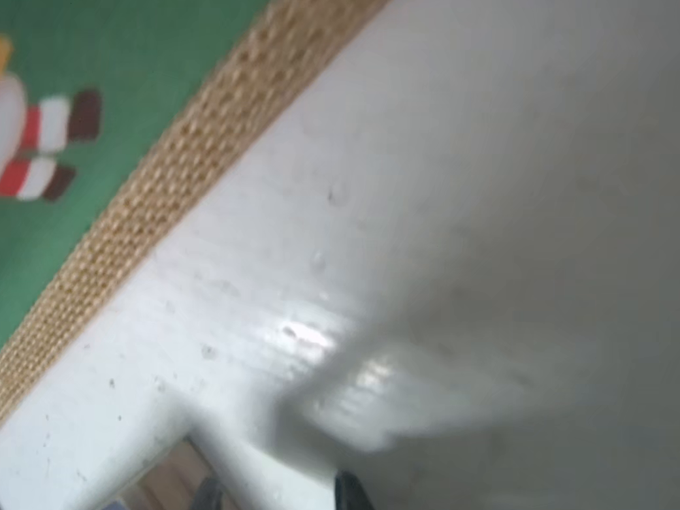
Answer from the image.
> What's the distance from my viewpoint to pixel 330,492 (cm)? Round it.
10cm
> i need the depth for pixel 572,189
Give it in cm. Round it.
7cm
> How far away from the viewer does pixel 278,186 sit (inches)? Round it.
3in
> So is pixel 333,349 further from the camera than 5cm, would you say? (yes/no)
yes
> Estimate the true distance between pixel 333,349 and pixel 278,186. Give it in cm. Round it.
3cm
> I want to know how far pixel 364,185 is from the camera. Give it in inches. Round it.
3in
